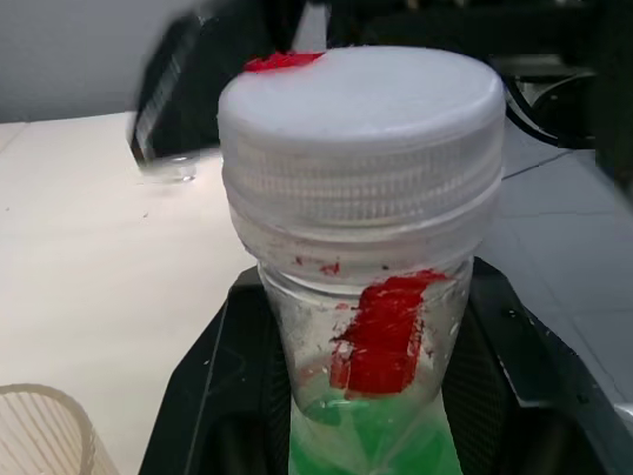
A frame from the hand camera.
Of the two, point (212, 12) and point (290, 227), which is closest to the camera? That's point (290, 227).
Of the two, point (11, 441) and point (385, 80), which is closest to the camera? That's point (385, 80).
What depth does the camera see point (331, 407) at? Maybe 0.072m.
What's the distance to point (291, 382) from the camera position? Approximately 0.071m.
